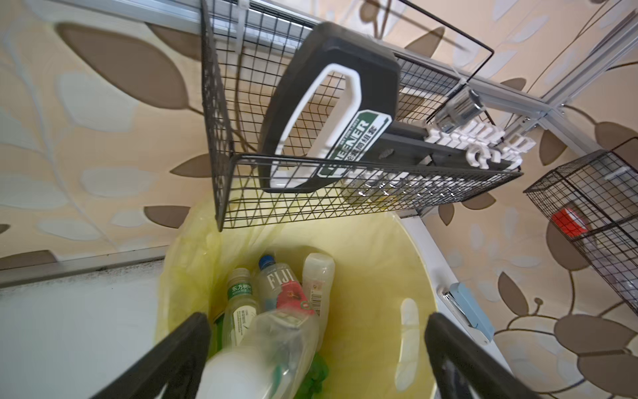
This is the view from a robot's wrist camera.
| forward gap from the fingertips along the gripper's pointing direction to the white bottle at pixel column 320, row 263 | 21 centimeters |
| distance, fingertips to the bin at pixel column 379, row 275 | 24 centimeters |
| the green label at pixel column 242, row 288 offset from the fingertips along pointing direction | 14 centimeters |
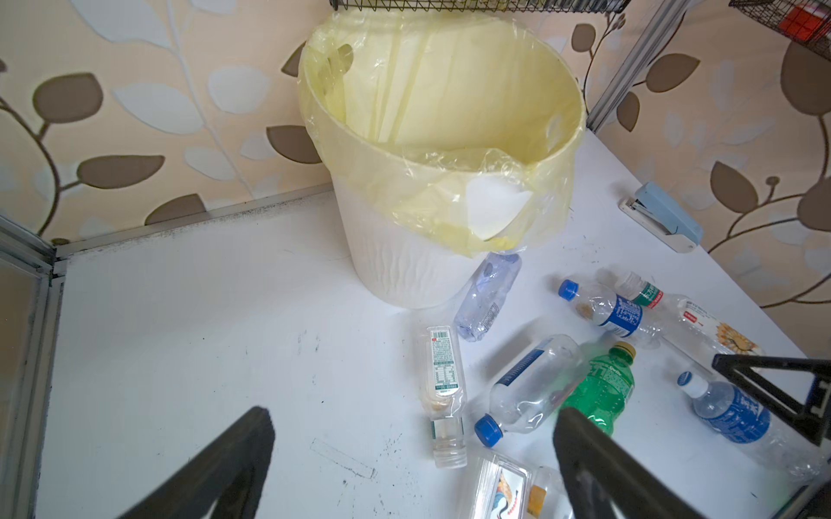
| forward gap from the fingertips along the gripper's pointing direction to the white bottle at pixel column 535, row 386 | 20 centimeters |
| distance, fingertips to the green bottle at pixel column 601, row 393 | 40 centimeters |
